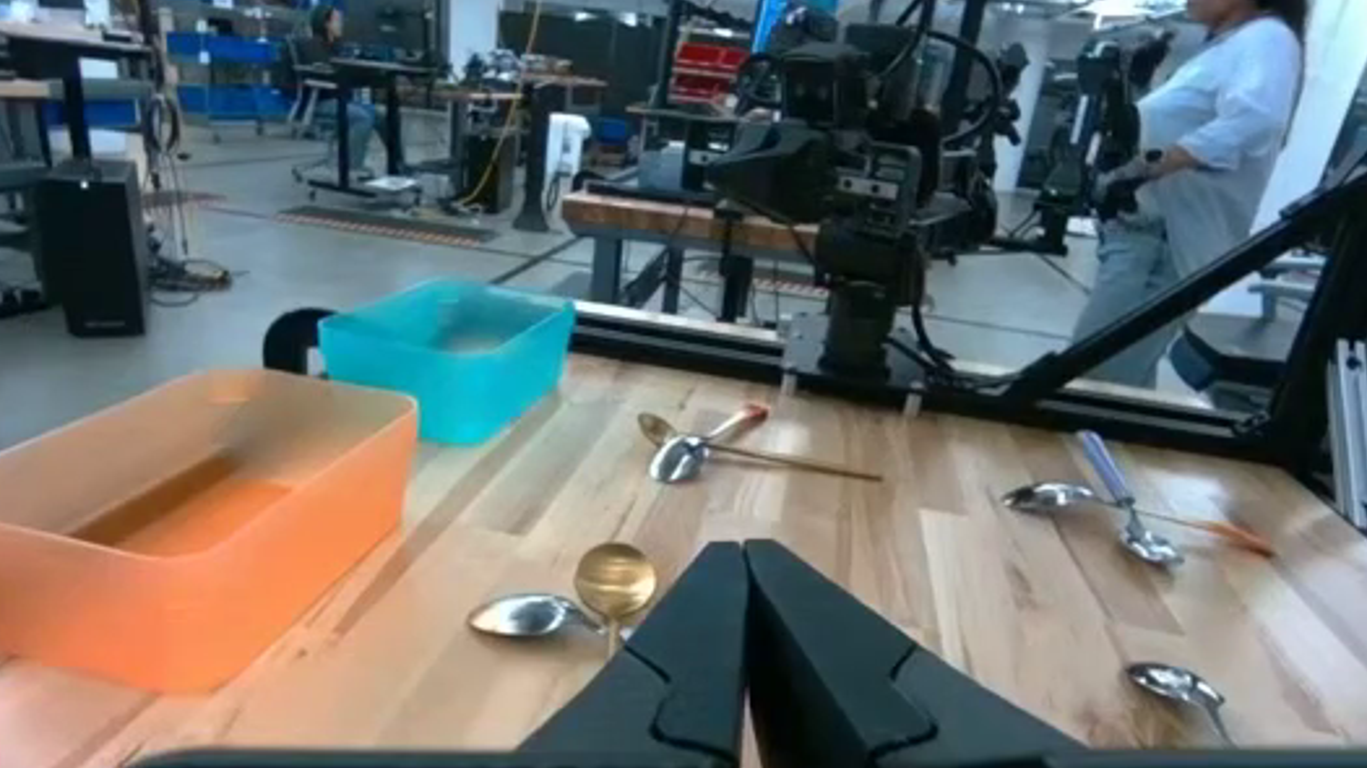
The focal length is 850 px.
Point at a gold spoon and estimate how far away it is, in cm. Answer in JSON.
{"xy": [610, 571], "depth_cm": 42.8}
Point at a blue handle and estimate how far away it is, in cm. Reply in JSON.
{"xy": [1097, 451], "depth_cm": 60.0}
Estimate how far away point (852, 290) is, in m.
0.719
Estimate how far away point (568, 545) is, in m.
0.463
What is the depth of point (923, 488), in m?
0.582
